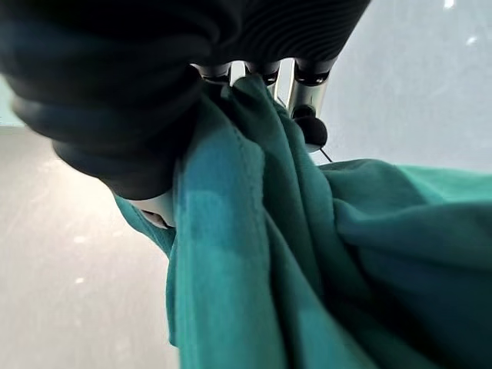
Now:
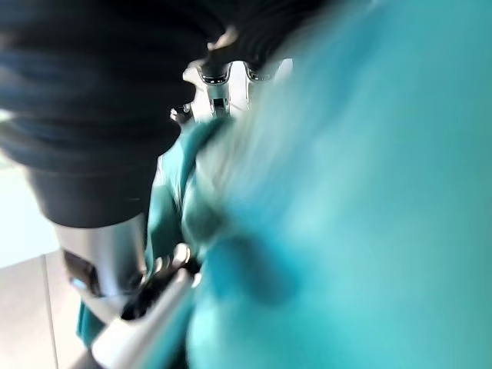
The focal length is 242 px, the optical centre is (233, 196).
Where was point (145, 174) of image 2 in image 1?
on the gripper
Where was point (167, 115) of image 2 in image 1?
on the gripper
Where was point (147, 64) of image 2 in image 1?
on the gripper
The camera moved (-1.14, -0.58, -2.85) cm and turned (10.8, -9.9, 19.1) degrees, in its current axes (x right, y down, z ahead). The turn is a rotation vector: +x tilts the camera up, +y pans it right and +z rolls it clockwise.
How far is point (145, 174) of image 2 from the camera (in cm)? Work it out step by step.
Same point in image 1: it moves with the camera, so can't triangulate
Depth ≈ 6.3 cm
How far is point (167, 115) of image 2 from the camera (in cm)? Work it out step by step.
Same point in image 1: it moves with the camera, so can't triangulate
Depth ≈ 5.9 cm
